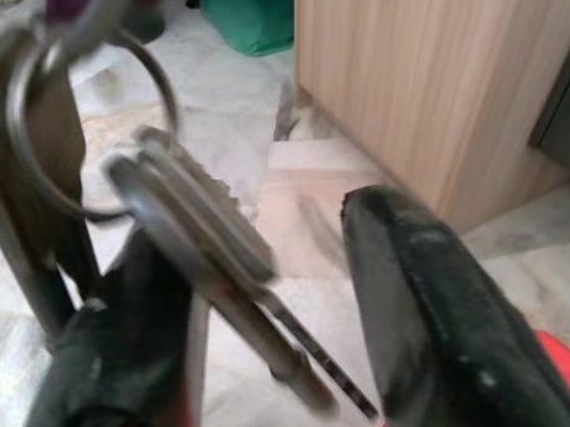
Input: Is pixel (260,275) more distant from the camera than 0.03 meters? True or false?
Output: True.
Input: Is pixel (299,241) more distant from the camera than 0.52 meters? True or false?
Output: True.
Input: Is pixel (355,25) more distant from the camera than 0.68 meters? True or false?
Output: True.
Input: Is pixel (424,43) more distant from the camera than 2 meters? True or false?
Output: False.
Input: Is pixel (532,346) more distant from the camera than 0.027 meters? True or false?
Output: True.
